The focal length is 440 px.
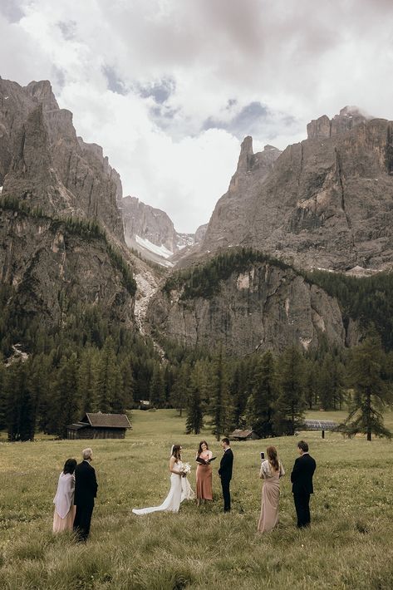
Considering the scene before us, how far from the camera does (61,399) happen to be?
7812 centimetres

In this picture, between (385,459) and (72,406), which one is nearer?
(385,459)

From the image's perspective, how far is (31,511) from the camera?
54.0 feet

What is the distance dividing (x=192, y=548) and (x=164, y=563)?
175 cm

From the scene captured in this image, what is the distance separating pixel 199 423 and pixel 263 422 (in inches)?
547

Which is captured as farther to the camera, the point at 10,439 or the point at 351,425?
the point at 10,439

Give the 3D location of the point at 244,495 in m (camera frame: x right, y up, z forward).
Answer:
(2.03, -8.45, 18.53)

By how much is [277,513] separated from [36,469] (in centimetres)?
1996

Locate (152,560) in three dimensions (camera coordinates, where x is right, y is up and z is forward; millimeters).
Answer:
(-906, -5461, 9055)

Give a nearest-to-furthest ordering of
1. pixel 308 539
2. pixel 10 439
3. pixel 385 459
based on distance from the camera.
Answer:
pixel 308 539 → pixel 385 459 → pixel 10 439

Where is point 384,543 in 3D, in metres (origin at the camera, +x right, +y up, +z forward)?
(4.22, -5.59, 9.88)

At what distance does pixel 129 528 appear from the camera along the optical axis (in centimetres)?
1279

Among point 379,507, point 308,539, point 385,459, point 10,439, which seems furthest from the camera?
point 10,439

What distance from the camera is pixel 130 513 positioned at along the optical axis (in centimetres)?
1579

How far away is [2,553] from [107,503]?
8071 mm

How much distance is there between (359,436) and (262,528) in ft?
165

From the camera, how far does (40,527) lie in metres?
13.6

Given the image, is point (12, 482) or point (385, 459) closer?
point (12, 482)

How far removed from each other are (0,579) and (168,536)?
438 centimetres

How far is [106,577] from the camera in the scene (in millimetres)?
8391

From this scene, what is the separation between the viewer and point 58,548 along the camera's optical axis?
10094 mm

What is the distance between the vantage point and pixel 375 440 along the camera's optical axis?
48500mm

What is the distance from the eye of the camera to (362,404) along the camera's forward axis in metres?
48.1
